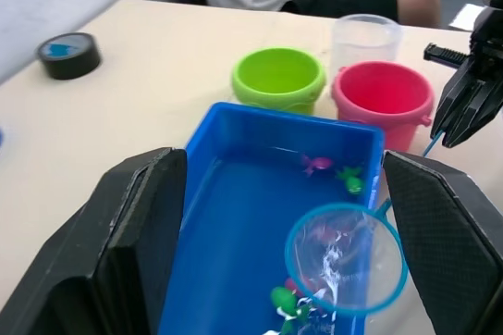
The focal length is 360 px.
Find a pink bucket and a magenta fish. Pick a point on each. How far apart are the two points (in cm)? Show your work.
Pink bucket: pixel (362, 93), depth ≈ 45.2 cm
Magenta fish: pixel (319, 163), depth ≈ 41.1 cm
Offset in the image plane ≈ 10.3 cm
Depth offset = 45.2 − 41.1 = 4.1 cm
Distance = √(offset in the image plane² + depth offset²) = √(10.3² + 4.1²) = 11.1 cm
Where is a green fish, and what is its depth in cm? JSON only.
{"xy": [354, 184], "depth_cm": 38.0}
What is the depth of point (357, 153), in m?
0.389
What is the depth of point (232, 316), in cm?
29.6
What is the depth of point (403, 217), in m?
0.089
